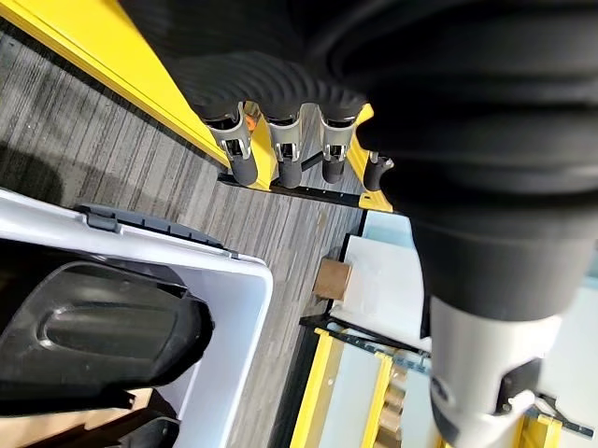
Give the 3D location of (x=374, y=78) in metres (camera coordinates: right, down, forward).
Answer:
(0.013, -0.030, 0.055)

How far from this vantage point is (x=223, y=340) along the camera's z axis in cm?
41.4

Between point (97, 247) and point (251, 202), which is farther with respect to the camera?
point (251, 202)

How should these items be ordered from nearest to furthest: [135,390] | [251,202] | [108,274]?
[108,274] → [135,390] → [251,202]

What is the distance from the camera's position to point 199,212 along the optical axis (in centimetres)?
74.2

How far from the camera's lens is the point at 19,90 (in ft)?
1.39

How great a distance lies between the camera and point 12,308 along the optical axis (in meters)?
0.18

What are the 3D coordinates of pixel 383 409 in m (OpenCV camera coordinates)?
(0.349, 0.755, 1.313)

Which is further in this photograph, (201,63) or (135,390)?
(135,390)

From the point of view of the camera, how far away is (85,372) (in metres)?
0.26

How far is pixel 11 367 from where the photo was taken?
208 mm

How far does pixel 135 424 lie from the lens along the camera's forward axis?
327 millimetres

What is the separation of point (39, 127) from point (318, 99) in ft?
1.86

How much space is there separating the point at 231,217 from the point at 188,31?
0.79 m

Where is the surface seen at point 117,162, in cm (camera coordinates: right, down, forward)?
(-35.9, -14.9, 56.0)

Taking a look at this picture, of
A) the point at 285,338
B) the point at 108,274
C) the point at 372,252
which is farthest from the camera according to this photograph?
the point at 372,252

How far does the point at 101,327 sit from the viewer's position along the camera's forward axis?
0.890ft

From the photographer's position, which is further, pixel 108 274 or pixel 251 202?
pixel 251 202

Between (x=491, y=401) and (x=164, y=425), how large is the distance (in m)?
0.45

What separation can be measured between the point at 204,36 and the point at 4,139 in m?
0.56

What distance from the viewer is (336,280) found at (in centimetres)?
131.8

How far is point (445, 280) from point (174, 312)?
1.154ft

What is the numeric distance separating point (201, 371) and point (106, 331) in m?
0.17
